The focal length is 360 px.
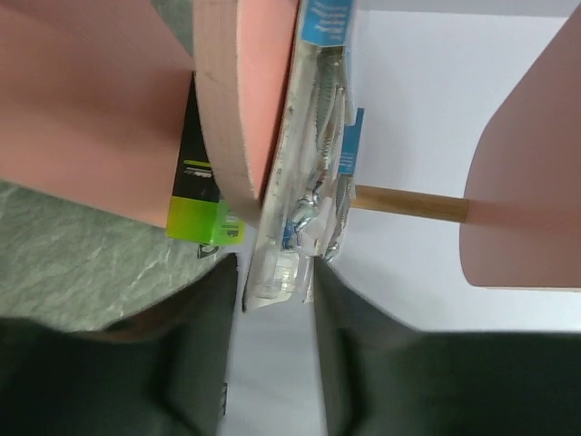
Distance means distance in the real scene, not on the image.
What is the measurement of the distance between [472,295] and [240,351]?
44.1cm

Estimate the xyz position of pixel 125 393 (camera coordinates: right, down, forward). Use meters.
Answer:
(-0.026, 0.028, 0.056)

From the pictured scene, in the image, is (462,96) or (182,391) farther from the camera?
(462,96)

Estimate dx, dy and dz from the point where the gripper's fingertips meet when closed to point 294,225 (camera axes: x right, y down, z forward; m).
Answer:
(0.008, -0.015, 0.009)

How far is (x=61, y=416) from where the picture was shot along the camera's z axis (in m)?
0.041

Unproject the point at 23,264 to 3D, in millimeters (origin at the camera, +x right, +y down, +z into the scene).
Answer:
(-193, 32, 255)

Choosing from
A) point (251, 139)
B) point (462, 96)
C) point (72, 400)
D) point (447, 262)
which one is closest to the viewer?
point (72, 400)

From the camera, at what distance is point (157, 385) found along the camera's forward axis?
0.060 metres

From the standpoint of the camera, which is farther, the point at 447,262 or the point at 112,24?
the point at 447,262

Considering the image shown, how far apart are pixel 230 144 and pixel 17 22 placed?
17.7 centimetres

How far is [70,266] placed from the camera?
0.297m

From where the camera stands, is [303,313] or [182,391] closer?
[182,391]

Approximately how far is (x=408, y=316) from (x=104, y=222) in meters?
0.499

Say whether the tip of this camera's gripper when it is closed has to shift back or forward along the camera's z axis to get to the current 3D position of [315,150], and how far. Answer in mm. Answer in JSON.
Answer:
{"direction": "forward", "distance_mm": 19}

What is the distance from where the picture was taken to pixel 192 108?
0.374 meters

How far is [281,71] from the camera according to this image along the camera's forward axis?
0.455ft

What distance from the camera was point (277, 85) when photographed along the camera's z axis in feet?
0.450

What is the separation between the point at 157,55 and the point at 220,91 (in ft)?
0.835

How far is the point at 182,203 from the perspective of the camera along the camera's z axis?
1.226 ft

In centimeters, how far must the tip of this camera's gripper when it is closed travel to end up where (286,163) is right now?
4.2

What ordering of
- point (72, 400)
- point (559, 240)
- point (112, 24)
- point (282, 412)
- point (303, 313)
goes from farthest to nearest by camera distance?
point (282, 412)
point (303, 313)
point (112, 24)
point (559, 240)
point (72, 400)

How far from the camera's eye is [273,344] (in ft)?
2.248

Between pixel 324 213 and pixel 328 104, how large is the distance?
0.053 m

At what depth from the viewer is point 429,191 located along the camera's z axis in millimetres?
572

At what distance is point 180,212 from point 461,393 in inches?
14.49

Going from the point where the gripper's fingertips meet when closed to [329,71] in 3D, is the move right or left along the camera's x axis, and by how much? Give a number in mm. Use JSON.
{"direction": "right", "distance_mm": 25}

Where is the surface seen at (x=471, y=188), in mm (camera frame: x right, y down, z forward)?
(207, -36, 401)
